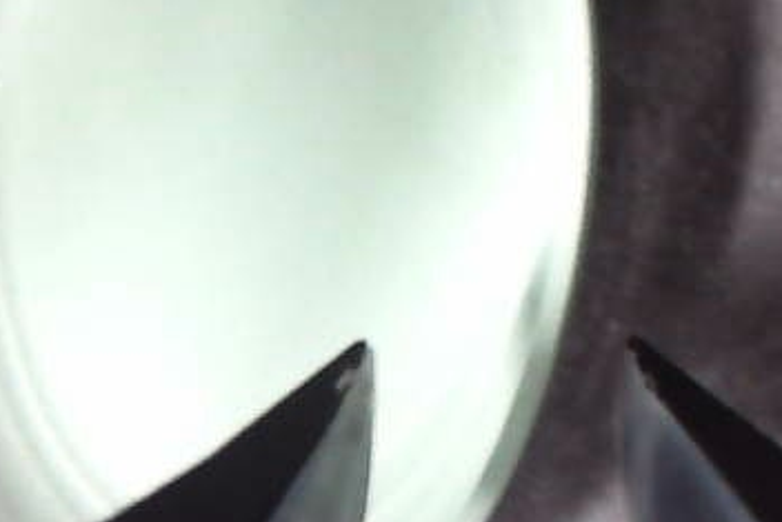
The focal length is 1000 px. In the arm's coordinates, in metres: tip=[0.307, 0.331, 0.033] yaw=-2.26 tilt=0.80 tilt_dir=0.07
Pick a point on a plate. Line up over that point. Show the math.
Plate: pixel (227, 58)
Going straight down, the gripper lands at: (534, 365)
Offset right in the picture ~ -0.081 m
Offset up in the picture ~ 0.061 m
Picture right, in the arm's axes = (cos(yaw), sin(yaw)) = (cos(-2.26), sin(-2.26)) = (-0.636, -0.772)
Picture up, in the arm's axes = (-sin(yaw), cos(yaw)) = (0.772, -0.636)
Move = offset right * picture right + offset up * picture up = -0.081 * (-0.636, -0.772) + 0.061 * (0.772, -0.636) = (0.099, 0.024) m
New position = tip + move = (0.307, 0.331) + (0.099, 0.024) = (0.406, 0.355) m
Distance to move = sqrt(0.099**2 + 0.024**2) = 0.102 m
Already lined up (within 0.02 m)? 0.102 >= 0.02, so no
